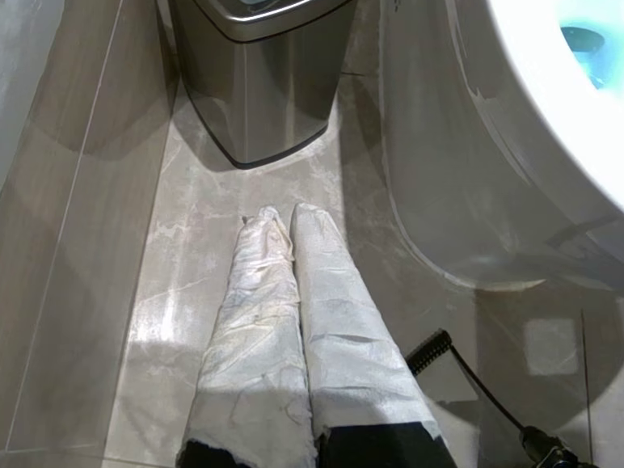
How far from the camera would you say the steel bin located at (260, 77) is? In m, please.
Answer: I'd say 0.610 m.
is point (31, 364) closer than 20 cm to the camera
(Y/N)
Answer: N
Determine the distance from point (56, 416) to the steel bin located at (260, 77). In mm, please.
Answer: It comes to 429 mm.
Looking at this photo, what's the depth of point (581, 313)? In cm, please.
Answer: 79.0 cm, roughly.
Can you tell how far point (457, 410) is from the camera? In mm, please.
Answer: It's about 720 mm away.
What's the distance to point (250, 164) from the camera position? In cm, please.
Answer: Close to 80.4 cm.
